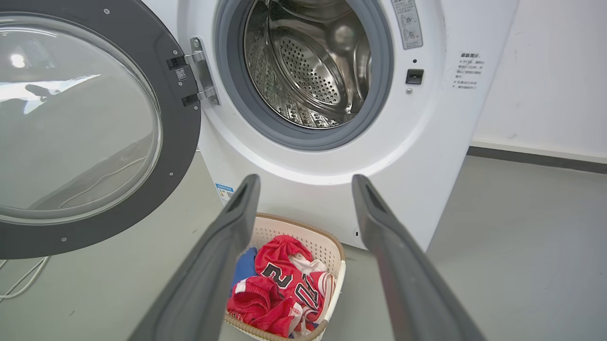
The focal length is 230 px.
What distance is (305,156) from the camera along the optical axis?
526 millimetres

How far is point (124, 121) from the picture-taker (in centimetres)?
41.4

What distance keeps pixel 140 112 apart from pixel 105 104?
5.2cm

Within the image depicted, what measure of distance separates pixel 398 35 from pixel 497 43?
0.119 metres

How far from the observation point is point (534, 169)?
33.24 inches

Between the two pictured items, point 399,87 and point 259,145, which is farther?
point 259,145

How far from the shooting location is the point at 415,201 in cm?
46.0

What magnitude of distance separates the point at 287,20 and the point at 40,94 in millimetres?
623

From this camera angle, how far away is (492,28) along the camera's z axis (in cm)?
26.8

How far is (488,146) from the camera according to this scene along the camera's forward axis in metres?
0.889

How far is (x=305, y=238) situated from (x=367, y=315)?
0.720ft

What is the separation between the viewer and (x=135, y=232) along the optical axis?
2.591ft

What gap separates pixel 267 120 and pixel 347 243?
1.275 ft

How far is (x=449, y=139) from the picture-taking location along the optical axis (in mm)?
364

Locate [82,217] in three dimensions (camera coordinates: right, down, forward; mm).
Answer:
(-407, 97, 425)

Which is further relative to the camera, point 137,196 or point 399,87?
point 137,196

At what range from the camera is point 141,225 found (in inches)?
31.99

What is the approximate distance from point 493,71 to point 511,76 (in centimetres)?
65.3

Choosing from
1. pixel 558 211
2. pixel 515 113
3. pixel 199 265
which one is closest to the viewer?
pixel 199 265

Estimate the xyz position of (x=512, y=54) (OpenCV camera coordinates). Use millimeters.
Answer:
(664, -349, 708)

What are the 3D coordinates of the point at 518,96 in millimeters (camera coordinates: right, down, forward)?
(736, -233, 766)

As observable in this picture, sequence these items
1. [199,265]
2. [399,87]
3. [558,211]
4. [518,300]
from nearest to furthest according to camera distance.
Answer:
[199,265] → [399,87] → [518,300] → [558,211]

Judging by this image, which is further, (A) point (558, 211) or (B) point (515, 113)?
(B) point (515, 113)
